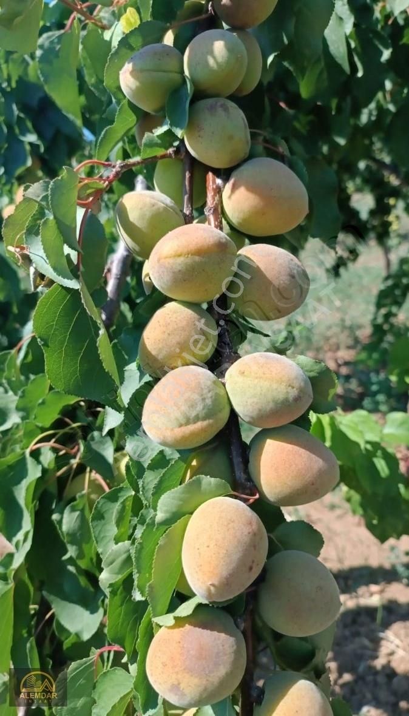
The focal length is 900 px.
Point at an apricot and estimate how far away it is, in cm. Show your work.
Pixel: (223, 549)
Edge pixels: (213, 601), (233, 499)
Apparent size = sqrt((233 - 213)^2 + (601 - 499)^2) = 104 px
True size ≈ 4.6 cm
Depth = focal length * true size / apparent size = 900 * 4.6 / 104 = 39.8 cm
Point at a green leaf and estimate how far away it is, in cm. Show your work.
Pixel: (71, 346)
Edge pixels: (48, 289), (103, 404)
Apparent size = sqrt((103 - 48)^2 + (404 - 289)^2) = 127 px
True size ≈ 6.8 cm
Depth = focal length * true size / apparent size = 900 * 6.8 / 127 = 48.2 cm
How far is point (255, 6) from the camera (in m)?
0.513
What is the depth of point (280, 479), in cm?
41.4
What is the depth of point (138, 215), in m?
0.473
